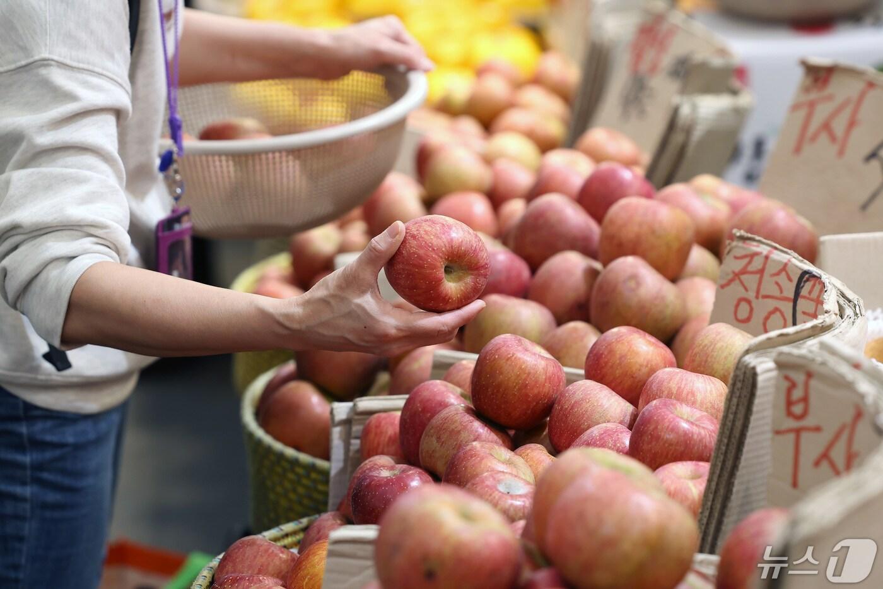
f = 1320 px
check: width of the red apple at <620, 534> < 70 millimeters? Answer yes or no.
No.
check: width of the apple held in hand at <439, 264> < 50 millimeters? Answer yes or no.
No.
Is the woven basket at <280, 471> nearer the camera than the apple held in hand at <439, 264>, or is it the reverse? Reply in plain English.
The apple held in hand, it seems.
